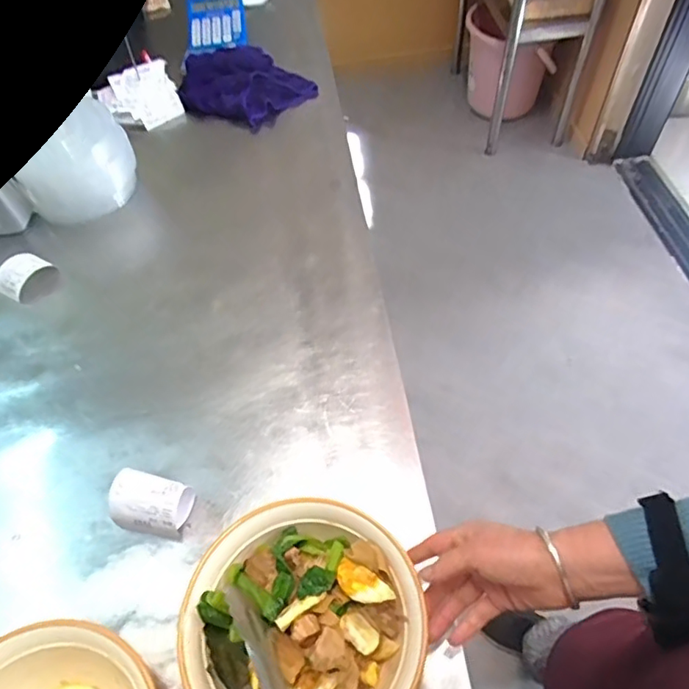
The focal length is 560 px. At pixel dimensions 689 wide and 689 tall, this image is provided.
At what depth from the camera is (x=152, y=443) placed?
0.682 meters

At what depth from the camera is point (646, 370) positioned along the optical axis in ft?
5.022

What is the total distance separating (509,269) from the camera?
1695mm

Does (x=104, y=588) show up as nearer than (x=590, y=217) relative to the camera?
Yes

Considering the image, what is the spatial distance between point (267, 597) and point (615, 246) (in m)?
1.658

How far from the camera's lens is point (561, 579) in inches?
16.86

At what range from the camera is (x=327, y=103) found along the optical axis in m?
1.043

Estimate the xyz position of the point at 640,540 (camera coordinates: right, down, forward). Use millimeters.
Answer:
(215, 143, 407)

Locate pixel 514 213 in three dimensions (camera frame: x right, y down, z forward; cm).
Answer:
(53.2, -41.0, 175.4)

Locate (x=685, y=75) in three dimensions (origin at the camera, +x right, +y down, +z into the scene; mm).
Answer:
(1127, -889, 1850)

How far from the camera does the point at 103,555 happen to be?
2.006 ft

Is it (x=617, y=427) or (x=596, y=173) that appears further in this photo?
(x=596, y=173)

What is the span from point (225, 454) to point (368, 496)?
0.586 ft

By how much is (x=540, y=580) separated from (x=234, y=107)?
898 millimetres

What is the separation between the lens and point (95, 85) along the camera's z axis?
102.1 centimetres

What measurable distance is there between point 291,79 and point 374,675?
962mm

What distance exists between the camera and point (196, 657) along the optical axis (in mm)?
475

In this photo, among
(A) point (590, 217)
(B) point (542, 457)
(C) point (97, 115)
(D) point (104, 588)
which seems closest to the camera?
(D) point (104, 588)

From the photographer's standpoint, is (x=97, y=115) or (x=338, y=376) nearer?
(x=338, y=376)

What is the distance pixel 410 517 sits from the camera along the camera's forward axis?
0.602 metres

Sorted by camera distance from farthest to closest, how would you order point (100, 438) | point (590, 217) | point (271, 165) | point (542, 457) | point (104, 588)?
1. point (590, 217)
2. point (542, 457)
3. point (271, 165)
4. point (100, 438)
5. point (104, 588)

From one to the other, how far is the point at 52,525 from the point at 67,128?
564mm

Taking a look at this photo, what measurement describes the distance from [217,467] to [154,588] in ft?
0.461
